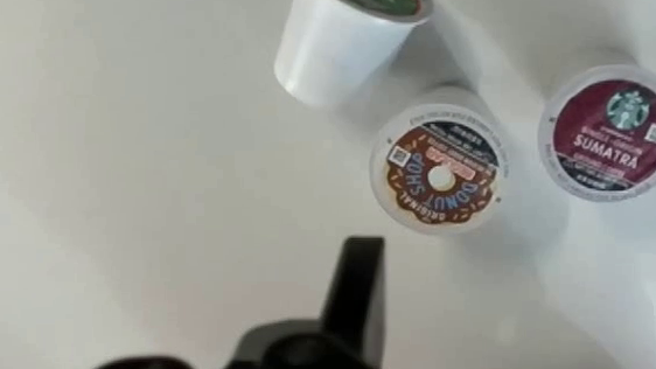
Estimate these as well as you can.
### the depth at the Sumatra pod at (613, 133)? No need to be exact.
Around 28 centimetres.

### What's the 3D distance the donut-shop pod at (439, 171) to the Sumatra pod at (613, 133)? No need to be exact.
Around 6 centimetres.

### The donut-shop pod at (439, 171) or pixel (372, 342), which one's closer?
Pixel (372, 342).

